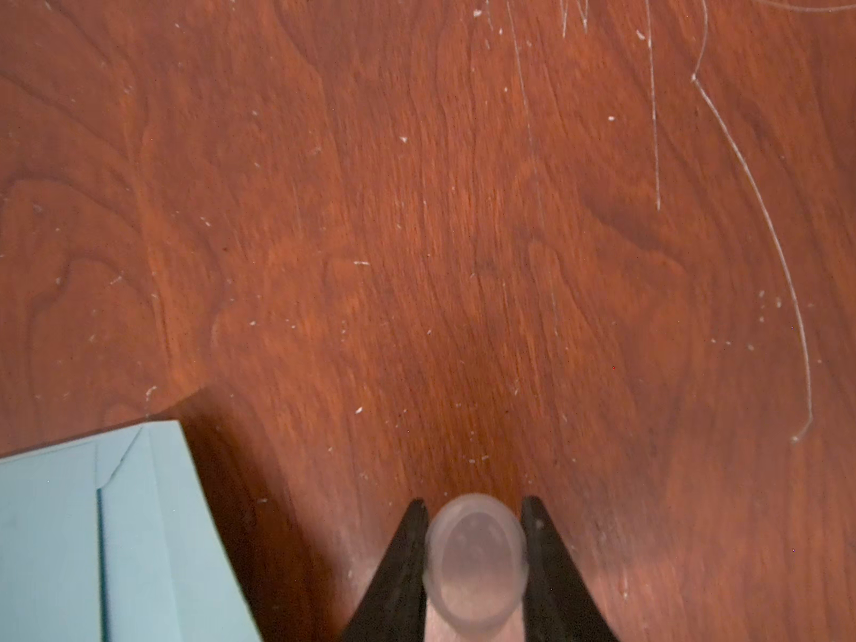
1. I'm aiming for the envelope: left or right from here? Use a full sentence.
To bring the tool in line with the envelope, nudge it left.
2. Looking at this frame, how far are the fingertips from the small translucent cap? Use a full sentence.
The gap between the jaw tips and the small translucent cap is about 1.5 cm.
